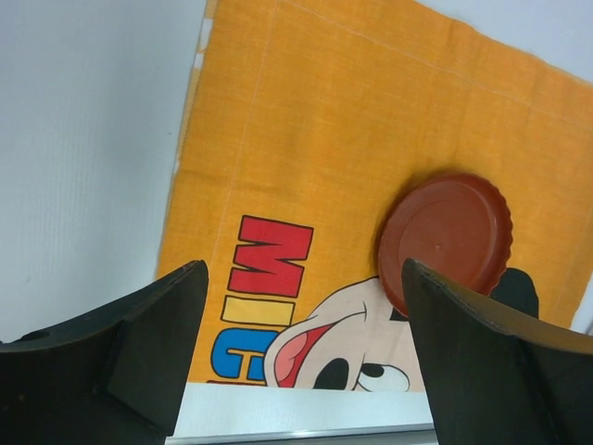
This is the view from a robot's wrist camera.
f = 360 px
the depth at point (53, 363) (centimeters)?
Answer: I'd estimate 6.0 centimeters.
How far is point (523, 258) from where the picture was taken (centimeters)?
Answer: It's 45.8 centimeters away.
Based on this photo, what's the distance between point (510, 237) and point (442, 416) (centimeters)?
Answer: I'd say 37.5 centimeters.
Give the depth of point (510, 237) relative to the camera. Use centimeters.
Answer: Somewhere near 42.1 centimeters.
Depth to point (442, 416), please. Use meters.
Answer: That's 0.108 meters.
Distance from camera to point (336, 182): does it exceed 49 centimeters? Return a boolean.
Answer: False
